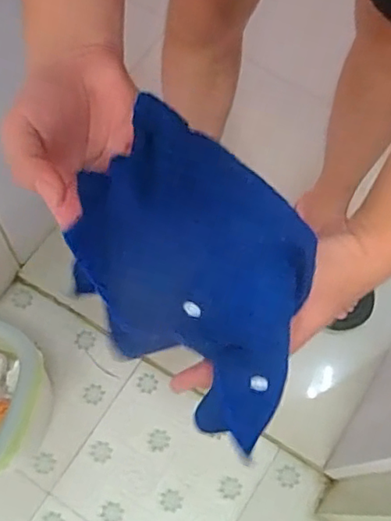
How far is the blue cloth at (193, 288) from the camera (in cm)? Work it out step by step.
Opposite edges: (76, 183), (289, 343)
True size ≈ 17.4 cm
Apparent size = sqrt((289 - 76)^2 + (343 - 183)^2) = 266 px
Focal length ≈ 560 px
Distance from the camera = focal length * true size / apparent size = 560 * 17.4 / 266 = 36.6 cm
